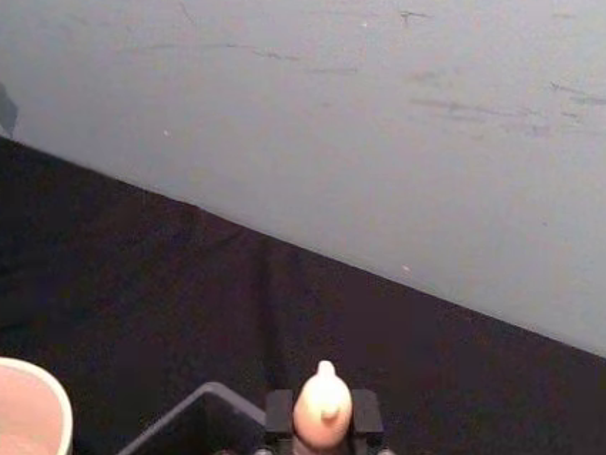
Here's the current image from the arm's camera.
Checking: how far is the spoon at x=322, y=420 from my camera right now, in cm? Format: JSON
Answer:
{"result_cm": 14.5}
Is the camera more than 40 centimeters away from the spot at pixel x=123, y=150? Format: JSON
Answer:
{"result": true}
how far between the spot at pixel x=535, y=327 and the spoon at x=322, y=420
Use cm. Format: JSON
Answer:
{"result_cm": 34.0}
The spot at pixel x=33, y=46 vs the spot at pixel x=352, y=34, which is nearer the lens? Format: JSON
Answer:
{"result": "spot at pixel x=352, y=34"}
